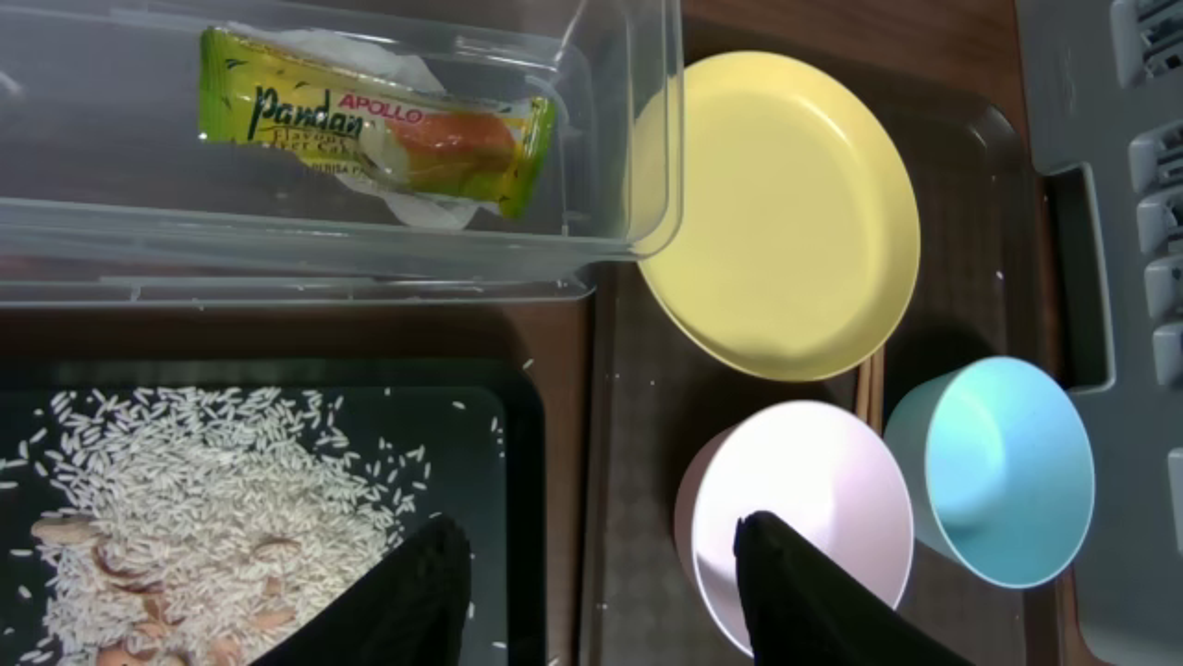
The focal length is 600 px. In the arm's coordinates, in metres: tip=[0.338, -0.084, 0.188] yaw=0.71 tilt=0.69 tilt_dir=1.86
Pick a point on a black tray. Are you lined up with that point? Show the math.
Black tray: pixel (487, 489)
Going straight down, the gripper lands at: (459, 472)
Error right in the picture ≈ 0.013 m
Error up in the picture ≈ -0.008 m
Picture right, in the arm's axes = (cos(yaw), sin(yaw)) = (cos(0.71), sin(0.71)) = (0.758, 0.652)
Picture up, in the arm's axes = (-sin(yaw), cos(yaw)) = (-0.652, 0.758)
Move = error right × picture right + error up × picture up = 0.013 × (0.758, 0.652) + (-0.008) × (-0.652, 0.758) = (0.015, 0.002) m
Target = tip + move = (0.338, -0.084) + (0.015, 0.002) = (0.353, -0.082) m
Length of the move = √(0.015² + 0.002²) = 0.015 m
Lined up (within 0.02 m)? 0.015 < 0.02, so yes
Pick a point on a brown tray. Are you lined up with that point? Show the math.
Brown tray: pixel (668, 396)
Going straight down, the gripper lands at: (459, 472)
Error right in the picture ≈ 0.104 m
Error up in the picture ≈ 0.037 m
Picture right, in the arm's axes = (cos(yaw), sin(yaw)) = (cos(0.71), sin(0.71)) = (0.758, 0.652)
Picture up, in the arm's axes = (-sin(yaw), cos(yaw)) = (-0.652, 0.758)
Move = error right × picture right + error up × picture up = 0.104 × (0.758, 0.652) + 0.037 × (-0.652, 0.758) = (0.055, 0.096) m
Target = tip + move = (0.338, -0.084) + (0.055, 0.096) = (0.393, 0.012) m
Length of the move = √(0.055² + 0.096²) = 0.111 m
Lined up (within 0.02 m)? 0.111 ≥ 0.02, so no
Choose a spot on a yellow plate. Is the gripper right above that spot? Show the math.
Yellow plate: pixel (782, 274)
Going straight down, the gripper lands at: (459, 472)
Error right in the picture ≈ 0.173 m
Error up in the picture ≈ 0.107 m
Picture right, in the arm's axes = (cos(yaw), sin(yaw)) = (cos(0.71), sin(0.71)) = (0.758, 0.652)
Picture up, in the arm's axes = (-sin(yaw), cos(yaw)) = (-0.652, 0.758)
Move = error right × picture right + error up × picture up = 0.173 × (0.758, 0.652) + 0.107 × (-0.652, 0.758) = (0.061, 0.194) m
Target = tip + move = (0.338, -0.084) + (0.061, 0.194) = (0.399, 0.110) m
Length of the move = √(0.061² + 0.194²) = 0.203 m
Lined up (within 0.02 m)? 0.203 ≥ 0.02, so no
